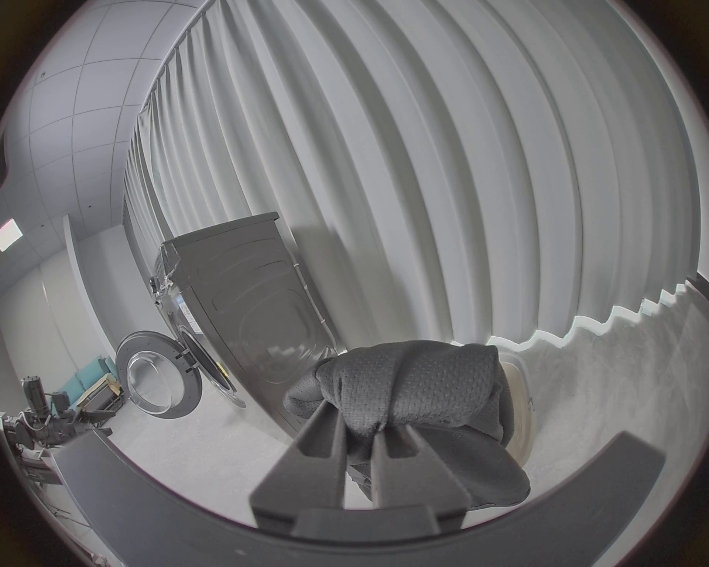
Pixel (387, 129) closer than pixel (364, 235)? Return a boolean.
=> true
Pixel (202, 178) and pixel (278, 112): which one is nearer to the camera?
=> pixel (278, 112)
the depth at pixel (340, 148)?
=> 65.9 cm
Work out how far pixel (445, 241) is from the camera's viewpoint.
=> 64.9 cm
Depth reading at pixel (223, 310)?
=> 44.2 cm
Compute the norm of the vector from pixel (278, 112) to pixel (223, 310).
=> 88.6 cm
